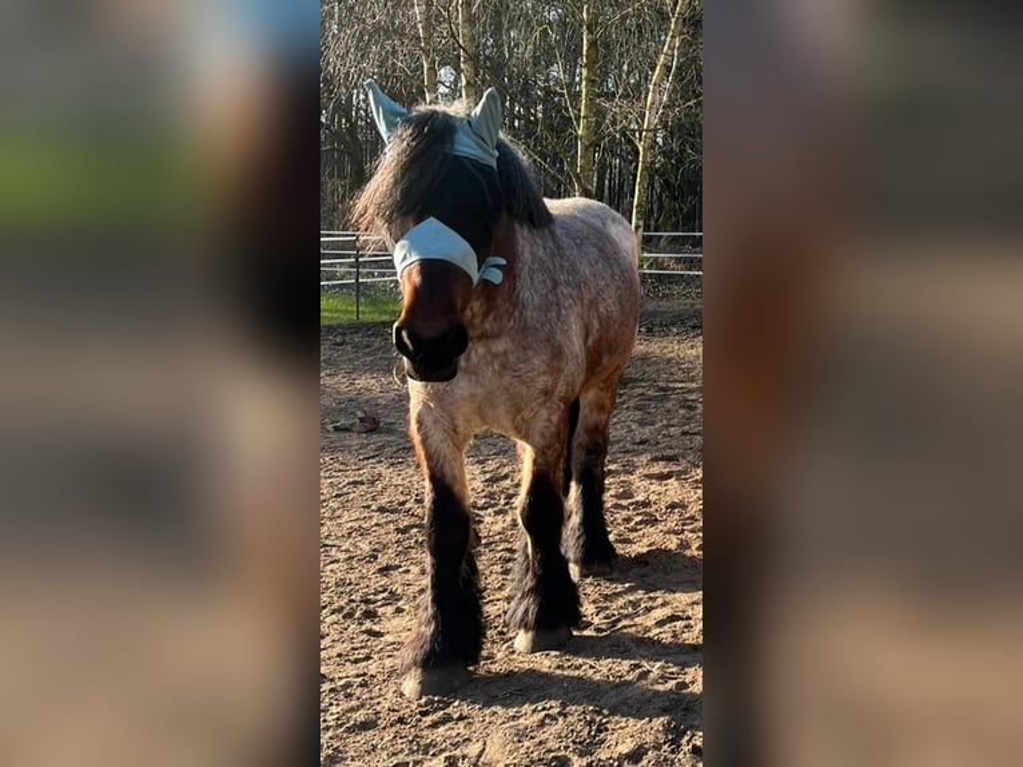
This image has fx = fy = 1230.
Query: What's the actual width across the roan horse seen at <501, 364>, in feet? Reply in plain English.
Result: It's about 2.5ft across.
